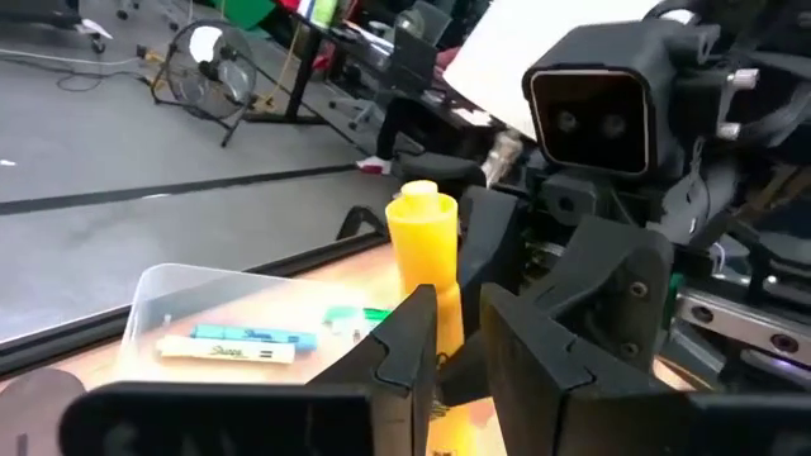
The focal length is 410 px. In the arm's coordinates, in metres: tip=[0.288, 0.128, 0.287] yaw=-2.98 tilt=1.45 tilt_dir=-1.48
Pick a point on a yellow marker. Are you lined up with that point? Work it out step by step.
Yellow marker: at (423, 213)
Where the gripper would land if lowered straight down: (447, 303)
Offset right in the picture ≈ -0.018 m
Offset up in the picture ≈ 0.004 m
Picture right, in the arm's axes = (cos(yaw), sin(yaw)) = (cos(-2.98), sin(-2.98)) = (-0.987, -0.161)
Picture up, in the arm's axes = (-sin(yaw), cos(yaw)) = (0.161, -0.987)
Move = offset right × picture right + offset up × picture up = -0.018 × (-0.987, -0.161) + 0.004 × (0.161, -0.987) = (0.018, -0.001) m
Target = tip + move = (0.288, 0.128) + (0.018, -0.001) = (0.306, 0.127) m
Distance to move = √(0.018² + (-0.001)²) = 0.018 m
Lined up (within 0.02 m)? 0.018 < 0.02, so yes
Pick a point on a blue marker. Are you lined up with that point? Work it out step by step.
Blue marker: at (207, 331)
Where the gripper would land if lowered straight down: (447, 303)
Offset right in the picture ≈ -0.088 m
Offset up in the picture ≈ 0.214 m (as if seen from straight overhead; perspective puts the point's pixel below the landing spot)
Picture right, in the arm's axes = (cos(yaw), sin(yaw)) = (cos(-2.98), sin(-2.98)) = (-0.987, -0.161)
Picture up, in the arm's axes = (-sin(yaw), cos(yaw)) = (0.161, -0.987)
Move = offset right × picture right + offset up × picture up = -0.088 × (-0.987, -0.161) + 0.214 × (0.161, -0.987) = (0.121, -0.197) m
Target = tip + move = (0.288, 0.128) + (0.121, -0.197) = (0.409, -0.069) m
Distance to move = √(0.121² + (-0.197)²) = 0.231 m
Lined up (within 0.02 m)? 0.231 ≥ 0.02, so no
